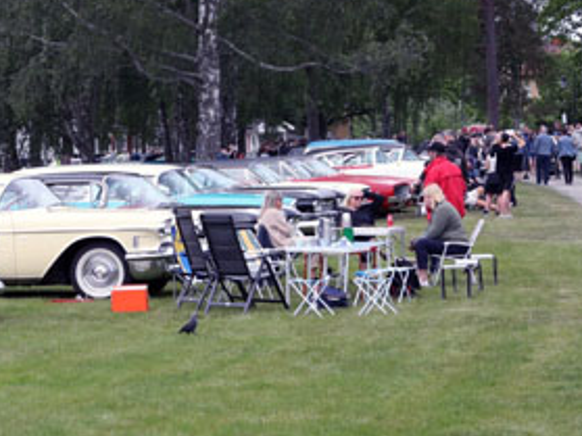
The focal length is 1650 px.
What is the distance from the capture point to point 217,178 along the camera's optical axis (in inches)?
1031

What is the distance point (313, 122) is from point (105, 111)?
12.0 meters

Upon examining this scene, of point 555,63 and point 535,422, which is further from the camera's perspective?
point 555,63

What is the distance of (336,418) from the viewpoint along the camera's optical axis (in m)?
10.6

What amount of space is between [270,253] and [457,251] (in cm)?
267

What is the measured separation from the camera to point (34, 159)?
5423 cm

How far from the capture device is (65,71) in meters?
40.7

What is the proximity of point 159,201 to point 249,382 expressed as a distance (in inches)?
326

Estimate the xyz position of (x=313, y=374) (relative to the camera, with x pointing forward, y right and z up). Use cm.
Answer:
(1257, 17, -119)

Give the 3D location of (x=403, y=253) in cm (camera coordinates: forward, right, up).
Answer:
(2176, 146, -46)

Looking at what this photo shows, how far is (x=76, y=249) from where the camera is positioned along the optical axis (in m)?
19.6

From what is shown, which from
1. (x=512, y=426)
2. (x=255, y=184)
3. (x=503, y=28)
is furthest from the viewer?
(x=503, y=28)

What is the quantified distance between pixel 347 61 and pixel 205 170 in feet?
57.4

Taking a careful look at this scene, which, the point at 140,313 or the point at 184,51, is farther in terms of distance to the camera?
the point at 184,51

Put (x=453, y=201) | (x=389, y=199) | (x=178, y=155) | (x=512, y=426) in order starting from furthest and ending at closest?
1. (x=178, y=155)
2. (x=389, y=199)
3. (x=453, y=201)
4. (x=512, y=426)

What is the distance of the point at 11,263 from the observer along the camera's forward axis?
19568mm

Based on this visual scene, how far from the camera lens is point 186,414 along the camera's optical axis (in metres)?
10.8

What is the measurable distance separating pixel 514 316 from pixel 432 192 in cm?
349

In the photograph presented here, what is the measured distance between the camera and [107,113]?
4912 centimetres

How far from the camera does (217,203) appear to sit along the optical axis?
22589mm

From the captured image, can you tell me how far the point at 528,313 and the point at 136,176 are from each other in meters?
6.20

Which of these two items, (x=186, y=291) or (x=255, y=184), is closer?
(x=186, y=291)

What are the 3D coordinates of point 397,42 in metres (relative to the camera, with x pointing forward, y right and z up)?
(44.38, 2.81, 4.65)
